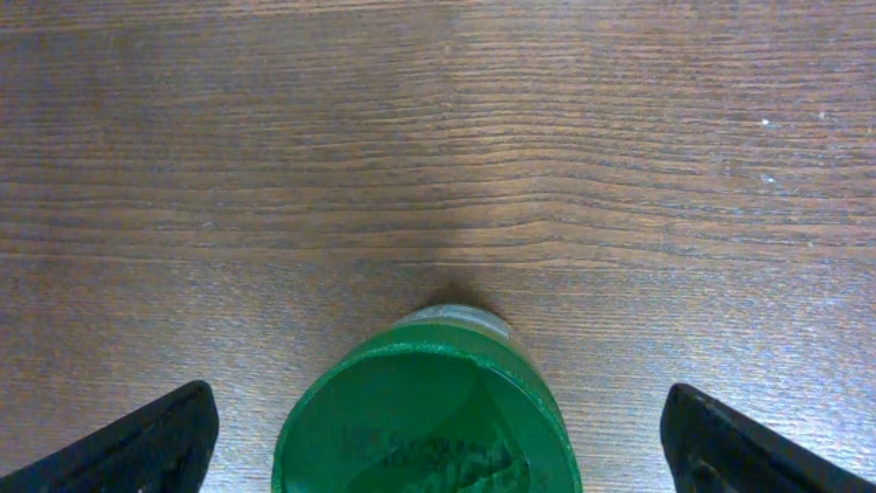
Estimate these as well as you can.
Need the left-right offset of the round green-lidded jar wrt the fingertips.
left 1 mm
